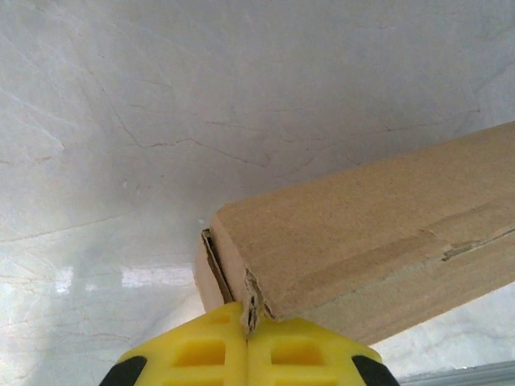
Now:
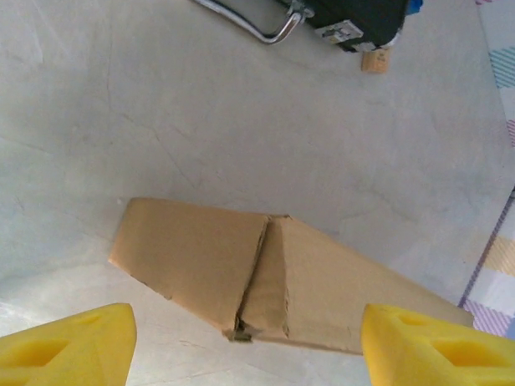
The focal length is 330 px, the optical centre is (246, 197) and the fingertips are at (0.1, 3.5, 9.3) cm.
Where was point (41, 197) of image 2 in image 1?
[138, 252]
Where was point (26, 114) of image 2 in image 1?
[82, 197]
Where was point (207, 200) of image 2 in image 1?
[287, 170]
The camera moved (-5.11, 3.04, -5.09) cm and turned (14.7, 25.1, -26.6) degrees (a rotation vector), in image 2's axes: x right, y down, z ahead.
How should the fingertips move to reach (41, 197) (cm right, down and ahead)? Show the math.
In image 1: (138, 252)
Lens distortion: small
With the camera's turn undone = (138, 252) rotated by (-14.7, -25.1, 26.6) degrees = (-122, 255)
Disparity in x = -122 - 41 = -163 px
Pixels from centre = -122 - 246 = -368 px
Depth = (focal length * move right - pixels from centre * move ahead) / disparity = (330 * (-5.11) - (-368) * (-5.09)) / (-163) = (-1686.3 - 1873.12) / (-163) = -3559.42 / (-163) = 21.8 cm
Right of the camera: about -13.7 cm
Down from the camera: about 0.0 cm
From the fingertips = (right, down, depth) - fingertips = (-13.7, 0.0, 21.8) - (0.1, 3.5, 9.3) = (-13.8, -3.5, 12.5) cm
Between the fingers? no
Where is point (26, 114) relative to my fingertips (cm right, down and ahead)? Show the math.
In image 1: (82, 197)
Lens distortion: small
With the camera's turn undone = (82, 197) rotated by (-14.7, -25.1, 26.6) degrees = (-158, 150)
Disparity in x = -158 - 26 = -184 px
Pixels from centre = -158 - 246 = -404 px
Depth = (focal length * move right - pixels from centre * move ahead) / disparity = (330 * (-5.11) - (-404) * (-5.09)) / (-184) = (-1686.3 - 2056.36) / (-184) = -3742.66 / (-184) = 20.3 cm
Right of the camera: about -13.7 cm
Down from the camera: about -5.2 cm
From the fingertips = (right, down, depth) - fingertips = (-13.7, -5.2, 20.3) - (0.1, 3.5, 9.3) = (-13.8, -8.7, 11.0) cm
Between the fingers? no
